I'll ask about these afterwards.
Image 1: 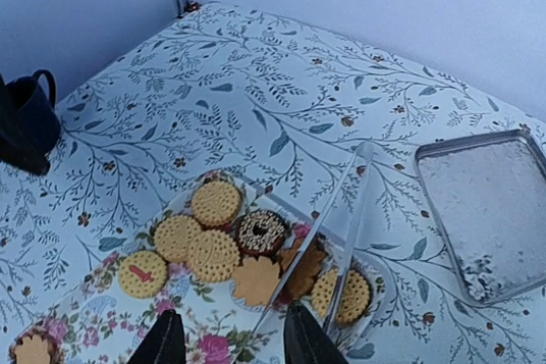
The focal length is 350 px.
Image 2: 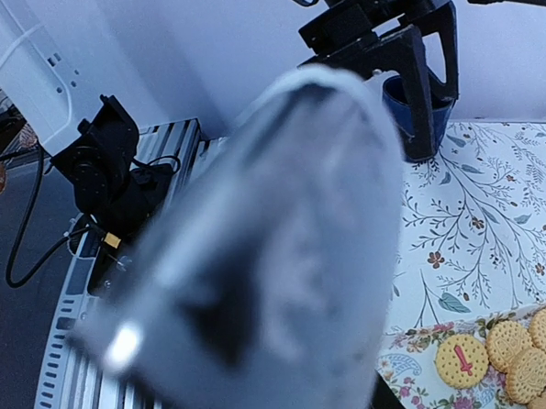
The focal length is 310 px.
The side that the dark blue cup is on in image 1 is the left.
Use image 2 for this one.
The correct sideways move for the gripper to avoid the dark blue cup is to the left.
